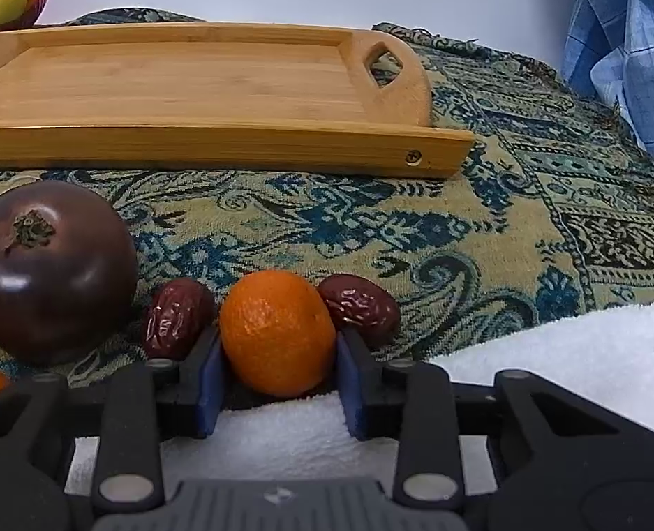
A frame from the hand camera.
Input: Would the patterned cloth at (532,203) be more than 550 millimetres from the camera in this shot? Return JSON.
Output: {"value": false}
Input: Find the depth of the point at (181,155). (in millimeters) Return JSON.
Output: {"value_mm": 246}
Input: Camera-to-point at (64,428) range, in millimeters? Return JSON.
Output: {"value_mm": 80}
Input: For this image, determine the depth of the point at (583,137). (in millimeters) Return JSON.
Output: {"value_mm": 378}
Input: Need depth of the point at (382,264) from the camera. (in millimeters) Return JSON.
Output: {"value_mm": 217}
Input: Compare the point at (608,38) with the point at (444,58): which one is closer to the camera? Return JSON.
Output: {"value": "point at (444,58)"}
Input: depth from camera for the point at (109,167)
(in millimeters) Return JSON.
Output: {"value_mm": 248}
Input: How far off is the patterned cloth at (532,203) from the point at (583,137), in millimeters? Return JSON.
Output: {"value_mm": 162}
